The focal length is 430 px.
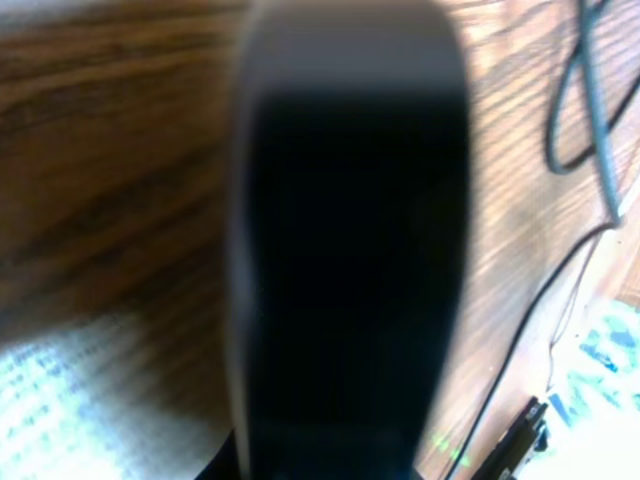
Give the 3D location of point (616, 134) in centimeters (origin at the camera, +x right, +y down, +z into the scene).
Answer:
(21.9, -7.9, 33.2)

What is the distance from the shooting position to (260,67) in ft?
0.30

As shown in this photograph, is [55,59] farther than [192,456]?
No

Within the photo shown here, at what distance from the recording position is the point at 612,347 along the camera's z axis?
3.007 ft

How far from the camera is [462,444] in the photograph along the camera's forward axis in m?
0.39

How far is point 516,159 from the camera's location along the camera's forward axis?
21.0 centimetres

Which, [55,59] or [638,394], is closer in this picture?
[55,59]

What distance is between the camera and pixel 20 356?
0.247ft

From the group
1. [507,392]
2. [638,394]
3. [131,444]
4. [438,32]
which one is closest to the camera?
[131,444]

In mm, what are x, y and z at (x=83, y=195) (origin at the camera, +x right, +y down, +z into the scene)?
(-41, -8, 72)

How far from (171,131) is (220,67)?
0.051ft

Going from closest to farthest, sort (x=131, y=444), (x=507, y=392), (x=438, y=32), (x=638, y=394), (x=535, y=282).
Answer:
(x=131, y=444) < (x=438, y=32) < (x=535, y=282) < (x=507, y=392) < (x=638, y=394)

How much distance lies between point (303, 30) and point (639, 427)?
116.0 centimetres

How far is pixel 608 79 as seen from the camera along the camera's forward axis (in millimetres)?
264

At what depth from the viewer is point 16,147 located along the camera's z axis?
0.06 m

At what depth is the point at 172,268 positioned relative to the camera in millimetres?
92

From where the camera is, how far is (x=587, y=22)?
0.19 meters

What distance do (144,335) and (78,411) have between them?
2.0 cm

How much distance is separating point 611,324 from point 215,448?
3.270 feet

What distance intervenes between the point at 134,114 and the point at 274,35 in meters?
0.04

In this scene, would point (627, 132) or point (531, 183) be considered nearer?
point (531, 183)

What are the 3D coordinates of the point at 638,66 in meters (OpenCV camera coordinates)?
(0.210, -0.115, 0.297)
